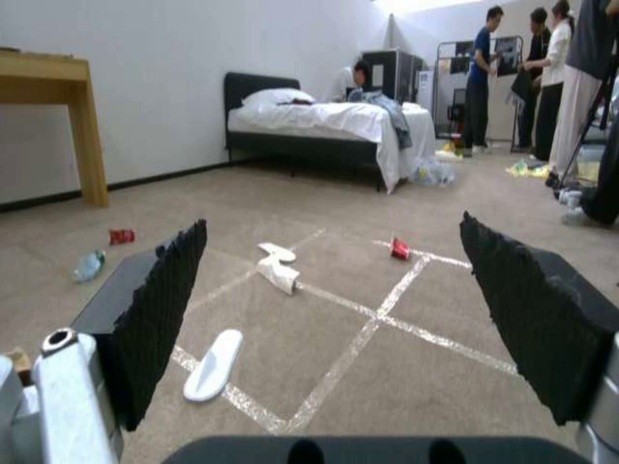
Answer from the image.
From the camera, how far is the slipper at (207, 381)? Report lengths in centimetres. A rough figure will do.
The slipper at (207, 381) sits about 86 cm away.
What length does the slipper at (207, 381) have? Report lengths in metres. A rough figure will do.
Best guess, 0.26 m.
